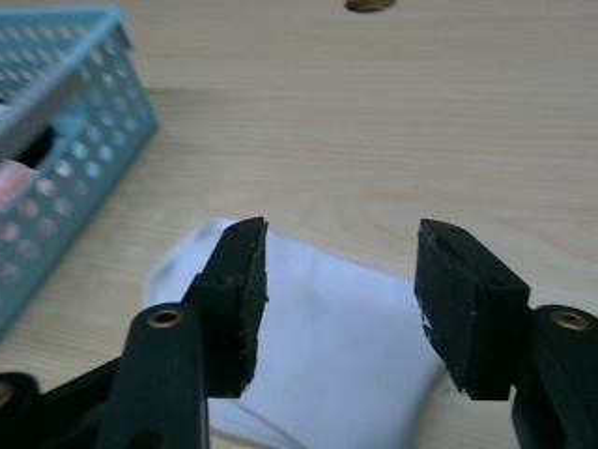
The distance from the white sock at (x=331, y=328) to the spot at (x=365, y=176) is 9.7 cm.
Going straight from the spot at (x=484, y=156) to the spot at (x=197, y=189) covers 17.4 cm.
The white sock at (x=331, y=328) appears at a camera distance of 18.3 cm.
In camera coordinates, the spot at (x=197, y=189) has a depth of 25.5 cm.
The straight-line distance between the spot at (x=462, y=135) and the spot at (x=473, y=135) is 0.7 cm.
